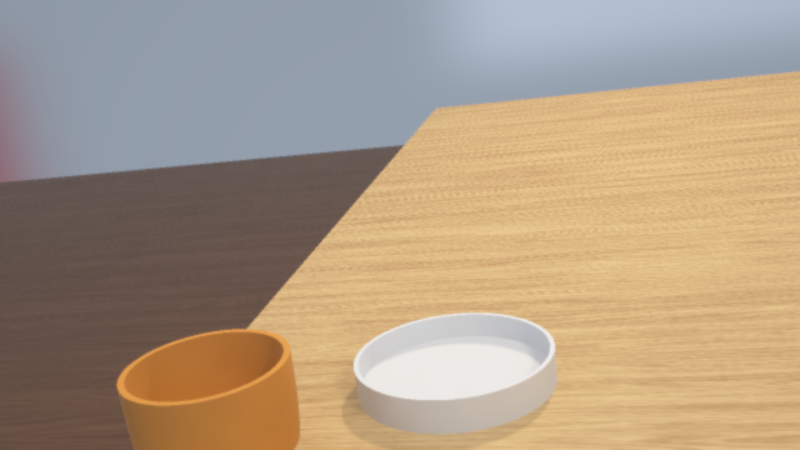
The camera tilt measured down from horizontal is 16°.
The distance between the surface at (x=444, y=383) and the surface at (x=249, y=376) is 4.3 inches.
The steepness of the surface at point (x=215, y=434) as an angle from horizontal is 89°.
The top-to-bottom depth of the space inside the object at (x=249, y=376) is 1.8 inches.
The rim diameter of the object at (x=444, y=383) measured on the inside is 4.3 inches.
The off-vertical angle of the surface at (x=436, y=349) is 90°.
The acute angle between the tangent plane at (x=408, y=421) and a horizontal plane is 89°.
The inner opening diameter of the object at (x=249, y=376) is 3.2 inches.
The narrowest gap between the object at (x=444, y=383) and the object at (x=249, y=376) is 1.3 inches.
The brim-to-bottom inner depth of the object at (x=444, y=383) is 0.6 inches.
